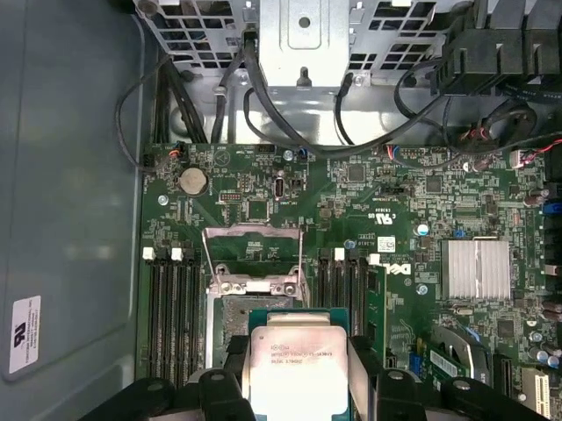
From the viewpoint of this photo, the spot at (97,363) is 210 mm away.
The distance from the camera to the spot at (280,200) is 263 mm.
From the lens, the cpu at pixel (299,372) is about 153 mm away.
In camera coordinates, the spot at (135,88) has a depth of 240 mm.
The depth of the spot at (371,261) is 239 mm.
